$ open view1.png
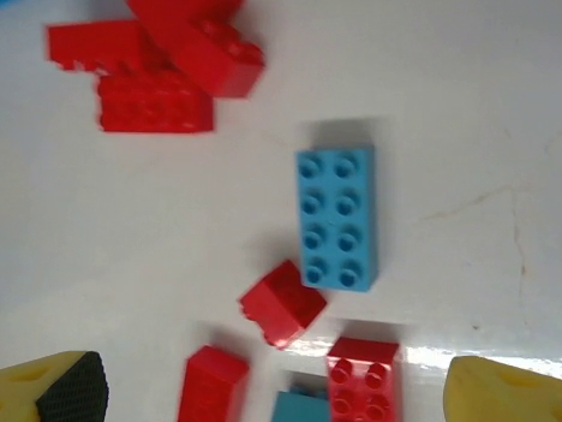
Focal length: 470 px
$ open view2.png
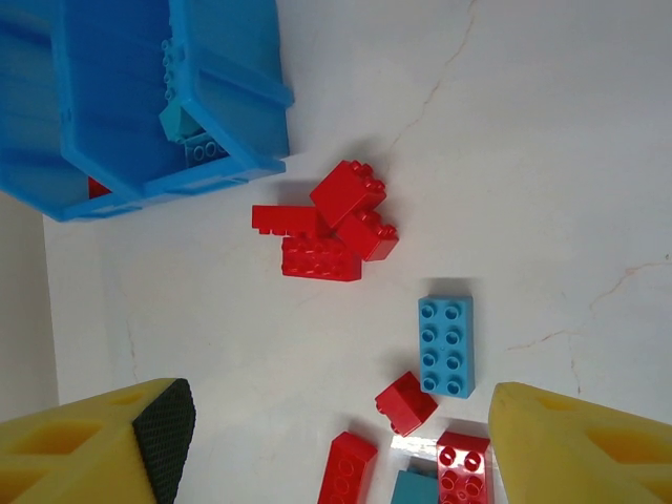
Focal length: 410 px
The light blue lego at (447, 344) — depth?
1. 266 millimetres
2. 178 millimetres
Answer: 1
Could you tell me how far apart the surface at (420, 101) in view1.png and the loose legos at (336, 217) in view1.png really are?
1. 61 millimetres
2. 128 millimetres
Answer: 1
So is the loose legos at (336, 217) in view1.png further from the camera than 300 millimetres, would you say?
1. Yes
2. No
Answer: 2
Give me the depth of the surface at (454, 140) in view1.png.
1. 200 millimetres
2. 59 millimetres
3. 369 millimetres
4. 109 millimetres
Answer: 1
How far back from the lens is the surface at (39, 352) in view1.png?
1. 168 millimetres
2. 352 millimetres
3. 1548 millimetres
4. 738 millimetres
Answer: 2
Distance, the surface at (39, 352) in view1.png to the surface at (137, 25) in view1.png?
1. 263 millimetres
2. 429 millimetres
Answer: 1
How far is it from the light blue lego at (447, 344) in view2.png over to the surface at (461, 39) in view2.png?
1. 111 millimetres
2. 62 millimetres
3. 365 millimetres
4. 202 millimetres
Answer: 4
